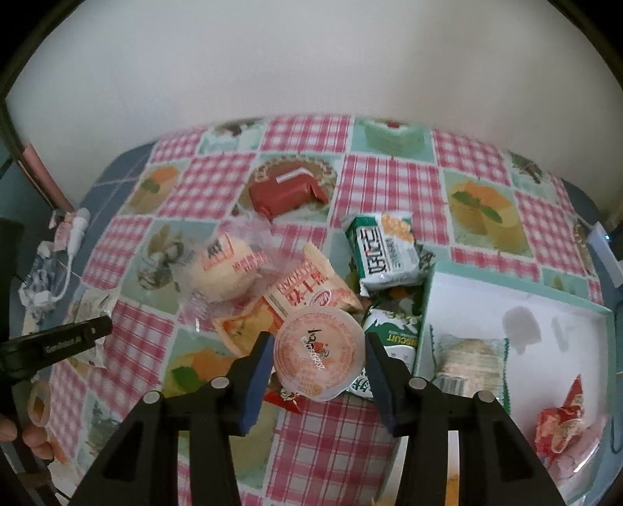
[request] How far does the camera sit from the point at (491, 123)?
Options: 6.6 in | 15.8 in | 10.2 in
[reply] 10.2 in
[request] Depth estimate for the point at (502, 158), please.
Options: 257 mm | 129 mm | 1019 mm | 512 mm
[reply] 257 mm
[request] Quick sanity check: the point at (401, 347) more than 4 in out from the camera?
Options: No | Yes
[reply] Yes
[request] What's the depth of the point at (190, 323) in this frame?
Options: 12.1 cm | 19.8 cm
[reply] 19.8 cm
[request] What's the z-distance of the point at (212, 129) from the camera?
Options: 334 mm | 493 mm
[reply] 334 mm
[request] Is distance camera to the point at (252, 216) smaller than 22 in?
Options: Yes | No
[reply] Yes
